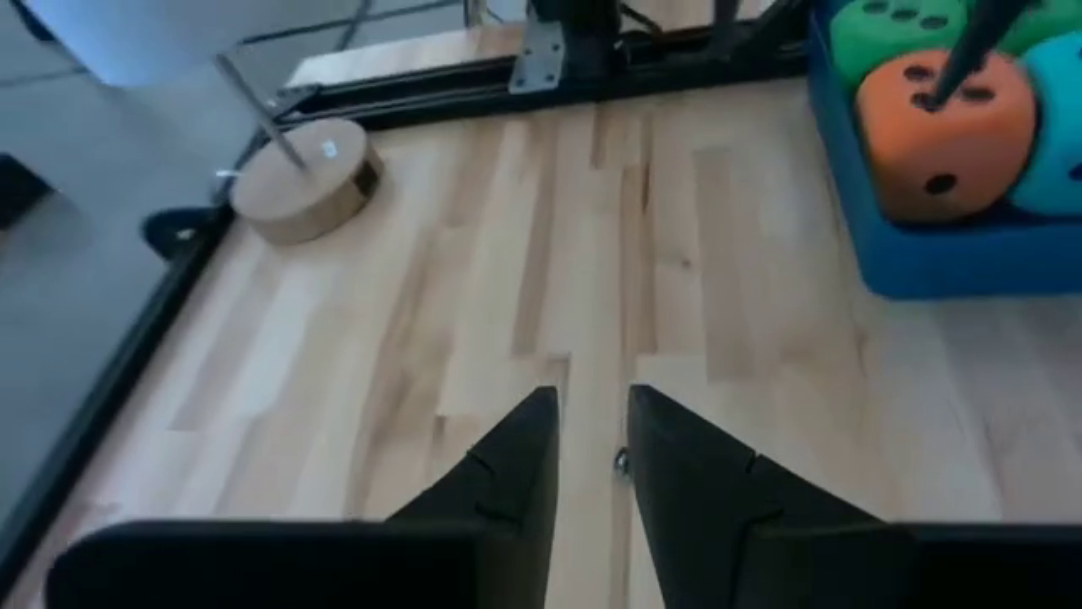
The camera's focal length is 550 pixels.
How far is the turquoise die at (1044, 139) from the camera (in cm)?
32.0
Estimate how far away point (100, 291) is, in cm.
211.0
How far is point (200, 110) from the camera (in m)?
2.799
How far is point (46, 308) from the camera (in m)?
2.120
